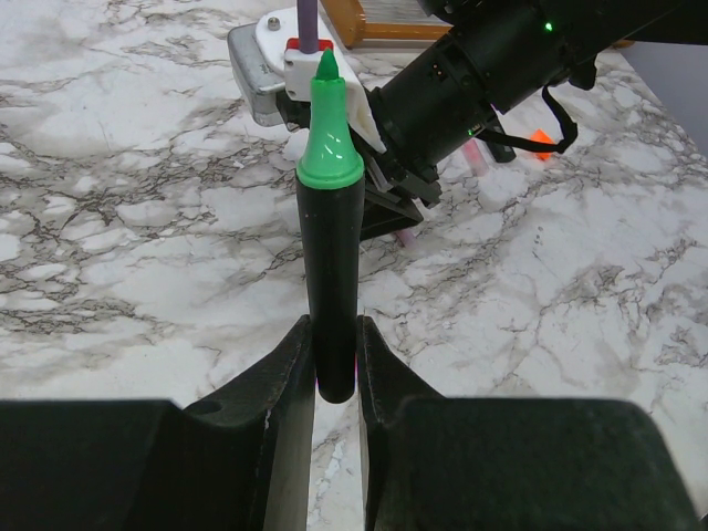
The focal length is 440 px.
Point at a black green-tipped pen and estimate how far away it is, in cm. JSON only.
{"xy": [330, 166], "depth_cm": 9.6}
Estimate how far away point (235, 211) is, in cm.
34.0
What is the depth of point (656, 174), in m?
0.551
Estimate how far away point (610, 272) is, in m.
0.440
